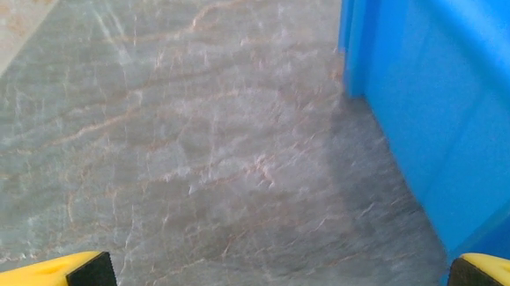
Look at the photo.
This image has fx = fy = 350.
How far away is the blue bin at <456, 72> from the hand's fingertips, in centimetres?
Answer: About 9.1 centimetres.
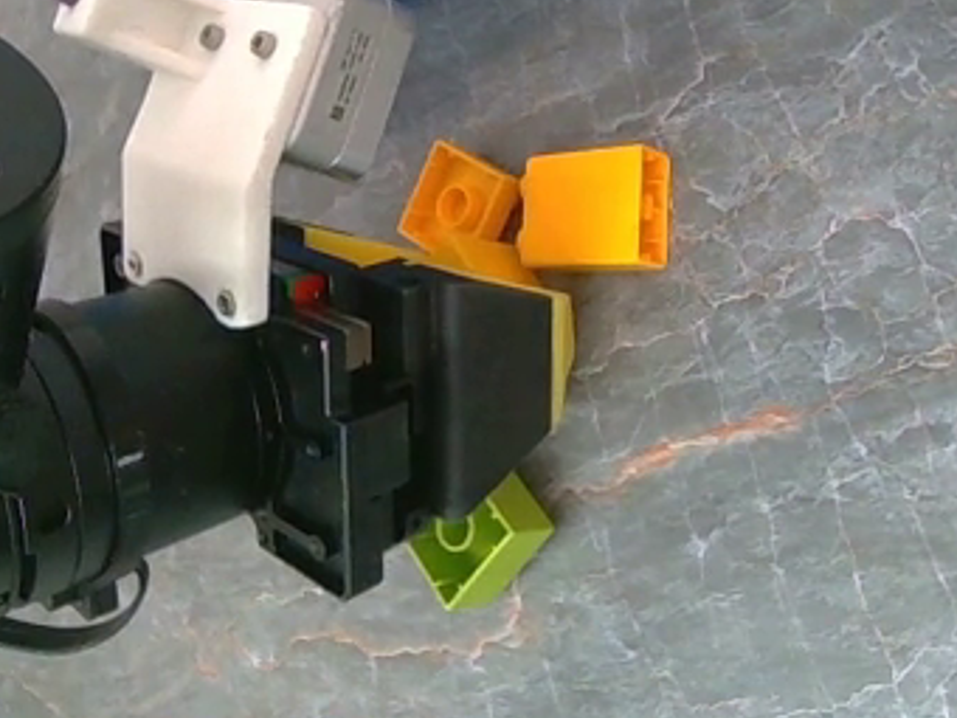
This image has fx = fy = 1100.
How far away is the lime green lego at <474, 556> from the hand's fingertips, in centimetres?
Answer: About 22.1 centimetres.
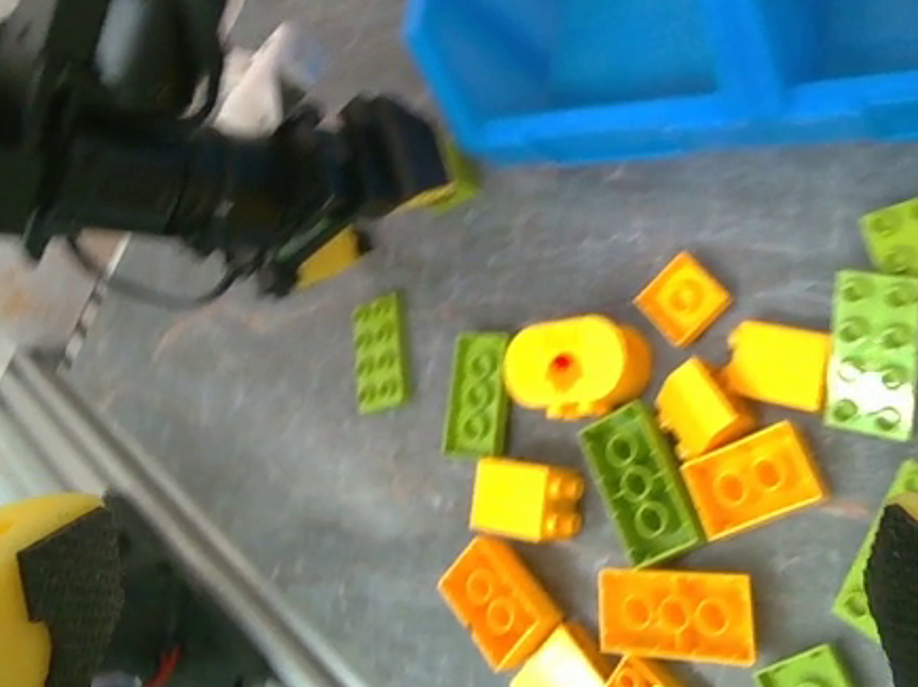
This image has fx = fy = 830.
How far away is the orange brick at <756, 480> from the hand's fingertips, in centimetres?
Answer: About 26.8 centimetres.
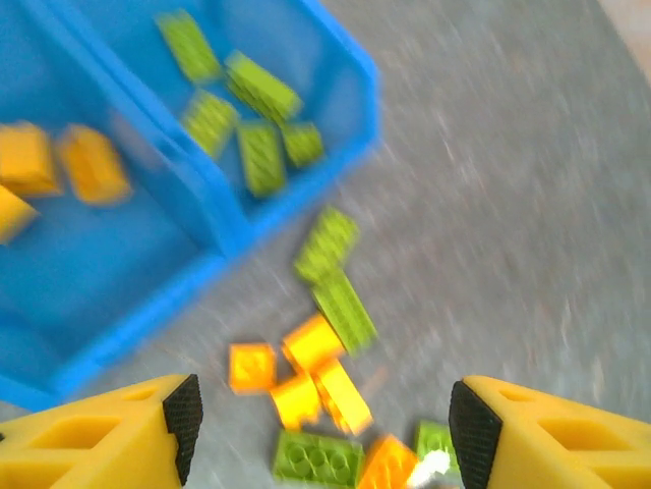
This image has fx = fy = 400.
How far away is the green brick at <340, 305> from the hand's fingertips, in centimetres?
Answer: About 23.6 centimetres.
